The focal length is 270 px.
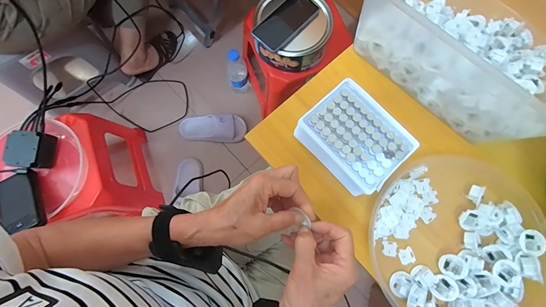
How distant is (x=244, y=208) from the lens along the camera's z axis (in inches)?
10.63

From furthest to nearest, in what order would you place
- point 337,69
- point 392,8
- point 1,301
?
point 337,69 > point 392,8 > point 1,301

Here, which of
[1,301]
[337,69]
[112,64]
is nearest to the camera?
[1,301]

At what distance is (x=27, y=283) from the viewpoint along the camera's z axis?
0.643 ft

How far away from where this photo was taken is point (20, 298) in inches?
7.30

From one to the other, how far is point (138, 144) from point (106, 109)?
7.32 inches

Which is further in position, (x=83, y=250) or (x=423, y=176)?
(x=423, y=176)

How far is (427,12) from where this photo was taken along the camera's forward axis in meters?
0.433

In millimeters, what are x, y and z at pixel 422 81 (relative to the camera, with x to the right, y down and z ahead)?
(212, -102, 383)

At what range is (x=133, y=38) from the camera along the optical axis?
0.813 m

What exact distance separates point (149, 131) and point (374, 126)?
798 millimetres

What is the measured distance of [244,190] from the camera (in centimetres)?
27.8

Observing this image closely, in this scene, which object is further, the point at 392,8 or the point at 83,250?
the point at 392,8

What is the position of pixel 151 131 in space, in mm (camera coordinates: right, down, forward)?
(-417, -75, 923)

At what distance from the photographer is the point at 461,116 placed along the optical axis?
0.383m

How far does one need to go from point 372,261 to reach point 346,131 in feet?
0.571

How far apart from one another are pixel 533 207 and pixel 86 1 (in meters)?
0.967

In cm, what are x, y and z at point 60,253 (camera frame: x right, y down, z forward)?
(-21.7, 10.2, 27.5)

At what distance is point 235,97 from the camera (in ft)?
3.175

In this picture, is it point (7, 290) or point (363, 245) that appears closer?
point (7, 290)

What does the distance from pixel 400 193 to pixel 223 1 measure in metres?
0.962

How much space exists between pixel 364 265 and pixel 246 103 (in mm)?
736

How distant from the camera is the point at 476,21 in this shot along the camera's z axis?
42.5 cm
